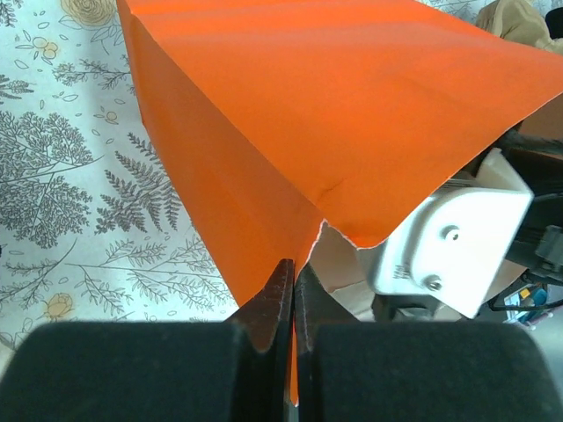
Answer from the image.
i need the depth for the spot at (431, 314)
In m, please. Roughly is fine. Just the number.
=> 0.13
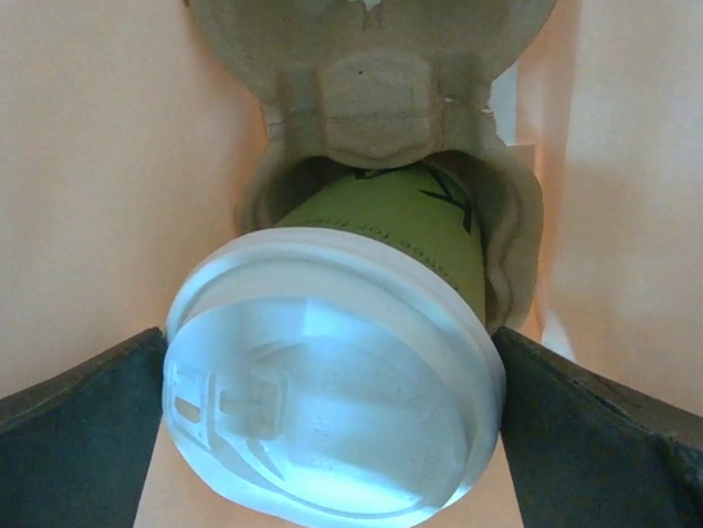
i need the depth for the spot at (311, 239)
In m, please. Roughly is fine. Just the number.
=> 0.12
